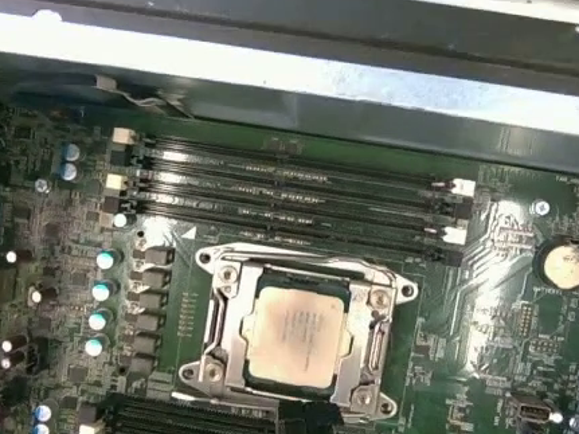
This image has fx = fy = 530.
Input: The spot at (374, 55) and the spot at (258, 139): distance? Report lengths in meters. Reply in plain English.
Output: The 3D distance between the spot at (374, 55) and the spot at (258, 139) comes to 0.154 meters.
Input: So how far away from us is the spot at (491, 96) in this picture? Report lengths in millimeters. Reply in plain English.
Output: The range from the camera to the spot at (491, 96) is 95 millimeters.
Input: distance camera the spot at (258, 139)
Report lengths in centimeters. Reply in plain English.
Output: In camera coordinates, the spot at (258, 139) has a depth of 24.6 centimeters.
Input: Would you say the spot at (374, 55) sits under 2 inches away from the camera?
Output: no
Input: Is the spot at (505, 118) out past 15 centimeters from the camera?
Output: no
